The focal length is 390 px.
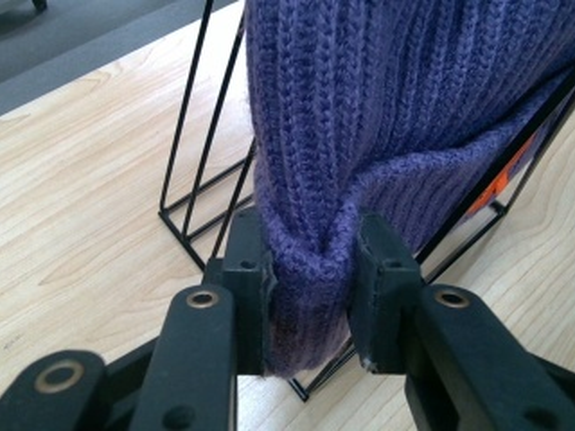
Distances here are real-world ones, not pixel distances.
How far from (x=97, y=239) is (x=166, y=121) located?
0.12 meters

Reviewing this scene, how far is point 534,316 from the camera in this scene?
243 mm

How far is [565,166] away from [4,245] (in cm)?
41.8

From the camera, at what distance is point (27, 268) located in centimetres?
25.5

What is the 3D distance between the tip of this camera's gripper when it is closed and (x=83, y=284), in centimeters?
19.8

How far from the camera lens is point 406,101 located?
0.08 m

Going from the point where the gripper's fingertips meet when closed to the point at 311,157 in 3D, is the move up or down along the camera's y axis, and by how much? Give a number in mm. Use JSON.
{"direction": "up", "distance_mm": 18}

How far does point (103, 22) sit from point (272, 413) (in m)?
1.59

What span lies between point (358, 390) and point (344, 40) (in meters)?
0.20

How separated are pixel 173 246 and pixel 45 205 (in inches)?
4.28

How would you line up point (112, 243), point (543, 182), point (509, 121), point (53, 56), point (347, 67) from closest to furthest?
point (347, 67) → point (509, 121) → point (112, 243) → point (543, 182) → point (53, 56)

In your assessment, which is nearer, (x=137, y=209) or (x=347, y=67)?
(x=347, y=67)

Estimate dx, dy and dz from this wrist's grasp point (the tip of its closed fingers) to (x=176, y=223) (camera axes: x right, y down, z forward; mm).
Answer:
(-82, -2, 162)

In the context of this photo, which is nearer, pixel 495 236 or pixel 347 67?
pixel 347 67

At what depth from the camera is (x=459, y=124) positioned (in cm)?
9.1

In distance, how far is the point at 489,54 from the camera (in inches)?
3.19

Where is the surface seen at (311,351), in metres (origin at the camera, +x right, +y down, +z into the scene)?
(0.005, 0.031, 0.090)

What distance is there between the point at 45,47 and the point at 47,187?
135.0 centimetres

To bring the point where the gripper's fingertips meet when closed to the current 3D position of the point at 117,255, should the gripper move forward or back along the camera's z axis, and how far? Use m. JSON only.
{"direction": "forward", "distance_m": 0.147}

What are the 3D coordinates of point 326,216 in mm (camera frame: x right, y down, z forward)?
(8, 0, 79)

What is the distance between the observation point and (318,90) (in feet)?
0.22

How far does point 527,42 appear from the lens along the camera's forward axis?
82 mm

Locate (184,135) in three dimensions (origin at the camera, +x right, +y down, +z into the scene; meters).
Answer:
(-0.087, -0.067, 0.321)

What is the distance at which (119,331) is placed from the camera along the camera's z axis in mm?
234

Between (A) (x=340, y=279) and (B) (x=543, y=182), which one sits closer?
(A) (x=340, y=279)

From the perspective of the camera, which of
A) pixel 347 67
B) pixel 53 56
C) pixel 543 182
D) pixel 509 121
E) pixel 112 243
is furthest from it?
pixel 53 56

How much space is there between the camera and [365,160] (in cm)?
8.6
